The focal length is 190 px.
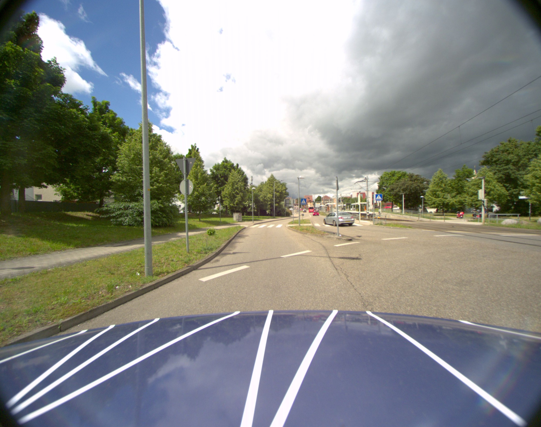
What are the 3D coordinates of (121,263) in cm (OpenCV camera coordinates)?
(-492, 155, 622)

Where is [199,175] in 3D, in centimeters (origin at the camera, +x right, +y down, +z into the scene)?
(-800, -450, 2107)

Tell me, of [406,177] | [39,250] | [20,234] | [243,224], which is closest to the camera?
[39,250]

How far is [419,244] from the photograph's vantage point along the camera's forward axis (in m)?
8.95

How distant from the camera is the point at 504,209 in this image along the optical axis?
29505mm

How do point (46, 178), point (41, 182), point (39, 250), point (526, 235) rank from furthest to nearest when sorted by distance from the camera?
1. point (526, 235)
2. point (46, 178)
3. point (41, 182)
4. point (39, 250)

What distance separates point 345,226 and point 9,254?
20.2m

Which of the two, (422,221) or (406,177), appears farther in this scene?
(406,177)

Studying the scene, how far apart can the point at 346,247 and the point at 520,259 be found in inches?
198

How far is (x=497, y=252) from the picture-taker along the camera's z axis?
6.81 m

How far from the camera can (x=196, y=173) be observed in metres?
21.9

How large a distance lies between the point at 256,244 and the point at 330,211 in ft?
144

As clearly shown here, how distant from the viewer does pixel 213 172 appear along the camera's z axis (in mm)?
33997

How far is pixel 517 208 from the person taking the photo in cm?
2822

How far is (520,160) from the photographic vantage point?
92.1 ft

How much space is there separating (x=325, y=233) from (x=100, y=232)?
13501mm

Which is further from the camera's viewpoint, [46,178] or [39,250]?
[46,178]

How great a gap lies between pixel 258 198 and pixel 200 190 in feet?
59.6

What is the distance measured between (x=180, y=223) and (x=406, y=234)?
18.9m

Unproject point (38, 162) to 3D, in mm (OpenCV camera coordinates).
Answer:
(-10440, -2365, 8525)

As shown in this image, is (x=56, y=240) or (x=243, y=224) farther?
(x=243, y=224)

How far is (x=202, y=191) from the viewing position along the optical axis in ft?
70.0

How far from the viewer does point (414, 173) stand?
45.5m
